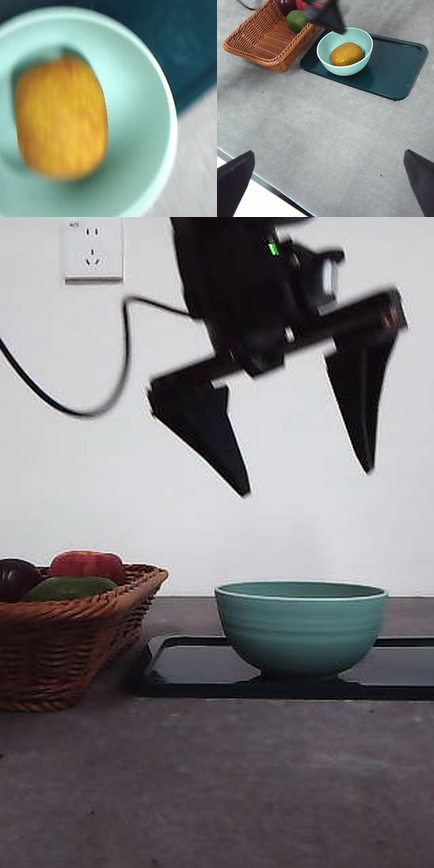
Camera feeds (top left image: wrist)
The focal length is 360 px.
Report the point-to-point distance between the brown-orange fruit at (61, 116) and the mint-green bowl at (157, 154).
[A] 3.4 inches
[B] 1.7 inches
[C] 2.4 inches
C
Tell me the width of the brown-orange fruit at (61, 116) in the real world.
[A] 2.1 inches
[B] 1.4 inches
A
Depth estimate for the mint-green bowl at (157, 154), please.
[A] 8.4 inches
[B] 2.6 inches
[C] 4.7 inches
[D] 15.0 inches
A
